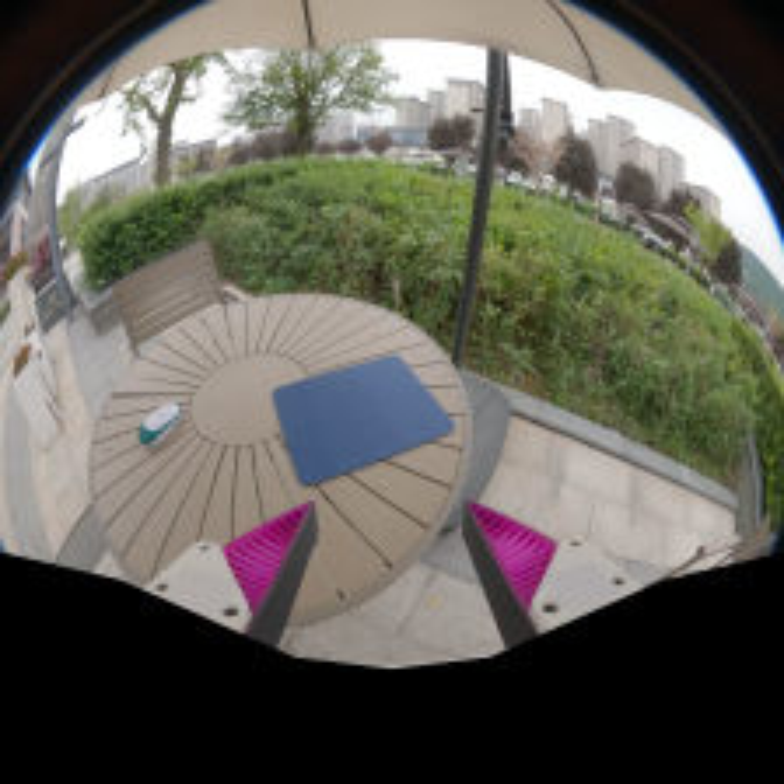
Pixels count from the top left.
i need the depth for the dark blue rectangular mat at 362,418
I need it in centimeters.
48.3 cm
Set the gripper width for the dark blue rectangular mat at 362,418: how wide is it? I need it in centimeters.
25.1 cm
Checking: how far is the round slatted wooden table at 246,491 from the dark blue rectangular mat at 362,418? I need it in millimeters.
212 mm
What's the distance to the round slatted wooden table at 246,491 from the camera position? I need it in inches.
14.8 in
